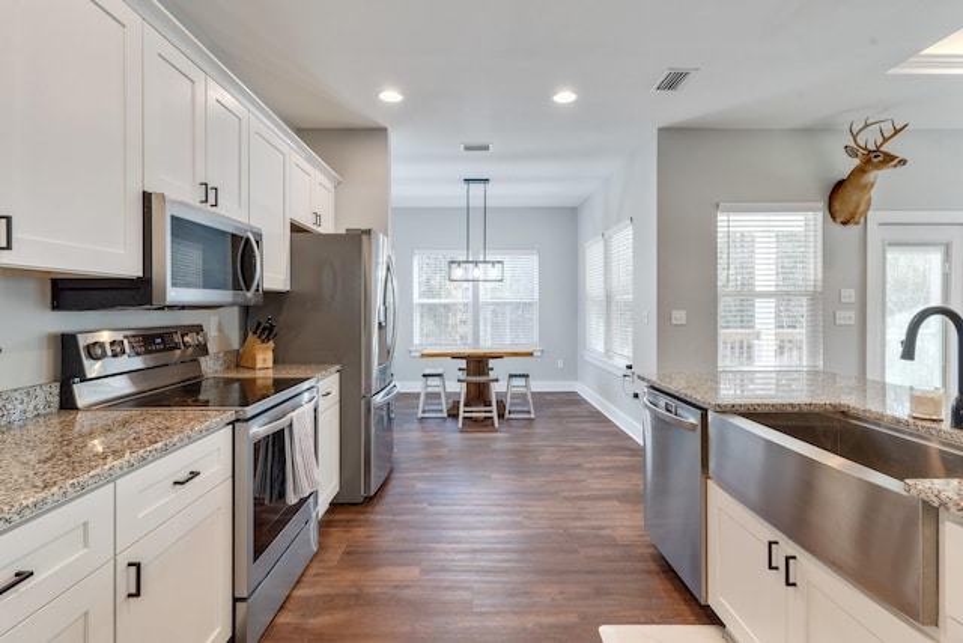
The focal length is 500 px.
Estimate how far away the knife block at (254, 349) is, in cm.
282.8
